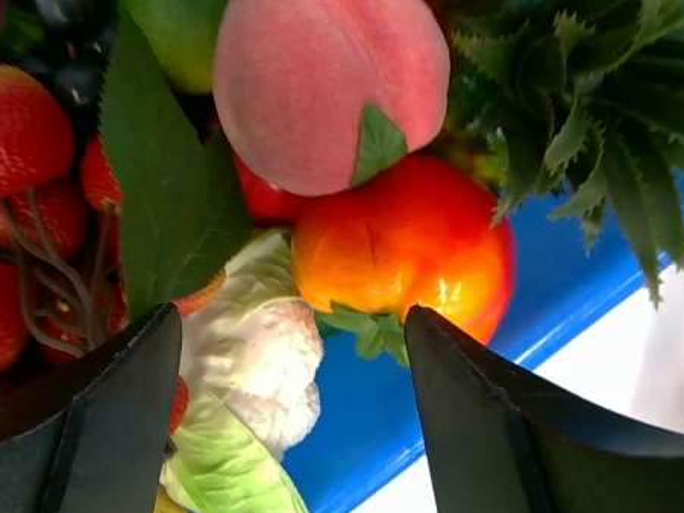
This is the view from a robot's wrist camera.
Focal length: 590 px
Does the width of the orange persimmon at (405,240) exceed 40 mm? yes
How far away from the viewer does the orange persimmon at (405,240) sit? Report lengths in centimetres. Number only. 18.9
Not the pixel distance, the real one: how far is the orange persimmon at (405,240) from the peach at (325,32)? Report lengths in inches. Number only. 2.7
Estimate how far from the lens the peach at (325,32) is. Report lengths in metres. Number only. 0.166
